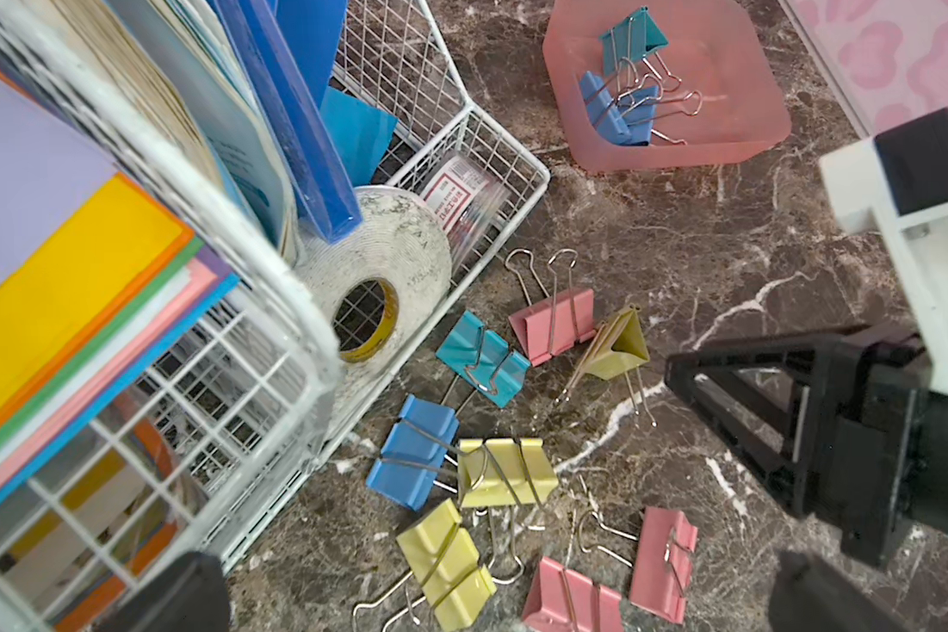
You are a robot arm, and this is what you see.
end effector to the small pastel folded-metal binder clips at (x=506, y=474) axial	17 cm.
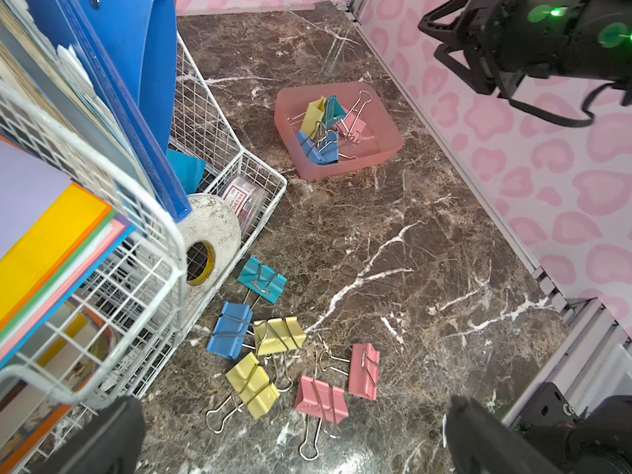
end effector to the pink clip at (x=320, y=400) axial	15 cm.
